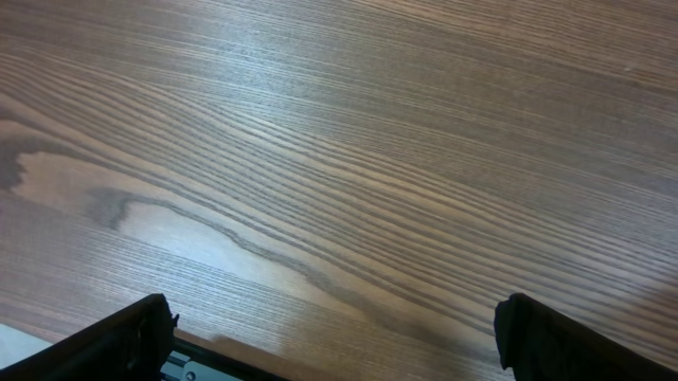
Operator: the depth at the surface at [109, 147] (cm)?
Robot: 33.7 centimeters
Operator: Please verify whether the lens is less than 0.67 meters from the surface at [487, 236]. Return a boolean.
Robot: True
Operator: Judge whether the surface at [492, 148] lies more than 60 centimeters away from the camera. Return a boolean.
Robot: False
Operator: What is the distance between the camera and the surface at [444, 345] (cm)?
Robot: 31.1 centimeters
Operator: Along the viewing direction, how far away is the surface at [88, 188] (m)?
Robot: 0.343 meters
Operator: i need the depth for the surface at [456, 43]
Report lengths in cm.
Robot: 29.2 centimeters
